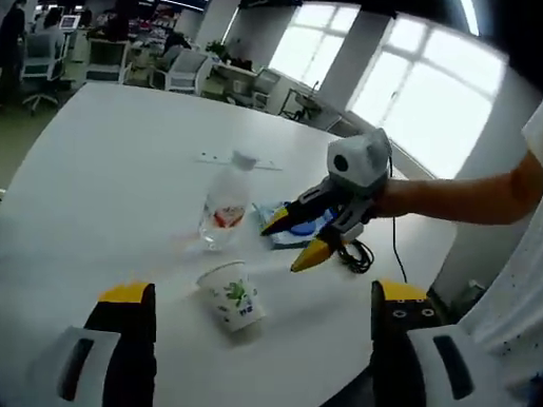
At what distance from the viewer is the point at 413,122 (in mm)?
2069

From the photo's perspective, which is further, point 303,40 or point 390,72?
point 303,40

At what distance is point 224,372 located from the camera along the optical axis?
0.683 feet

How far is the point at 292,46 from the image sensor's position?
3539 millimetres

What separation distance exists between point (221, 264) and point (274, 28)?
5.353 metres

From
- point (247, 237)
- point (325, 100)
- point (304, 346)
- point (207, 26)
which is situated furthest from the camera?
point (207, 26)

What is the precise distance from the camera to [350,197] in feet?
0.963

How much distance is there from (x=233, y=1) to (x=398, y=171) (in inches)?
218.65

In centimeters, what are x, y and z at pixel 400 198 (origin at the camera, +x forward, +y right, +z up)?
(27.4, 18.1, 0.4)

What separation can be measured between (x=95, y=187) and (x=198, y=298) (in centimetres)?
28.1

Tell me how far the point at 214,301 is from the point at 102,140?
0.473m

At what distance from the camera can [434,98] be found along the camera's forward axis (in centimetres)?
179.7

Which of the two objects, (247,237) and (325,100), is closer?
(247,237)

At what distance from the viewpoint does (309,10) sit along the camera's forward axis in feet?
10.140

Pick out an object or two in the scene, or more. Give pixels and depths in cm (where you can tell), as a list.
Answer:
- clear water bottle (226, 200)
- white table (111, 180): 35.0 cm
- black cable (354, 253)
- white paper cup (233, 297): 24.5 cm
- thin pale strip (267, 167): 67.7 cm

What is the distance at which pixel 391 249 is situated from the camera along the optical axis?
0.614m

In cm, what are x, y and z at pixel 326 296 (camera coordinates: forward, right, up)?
(37.5, 10.1, -17.2)

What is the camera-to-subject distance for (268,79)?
2.968 m
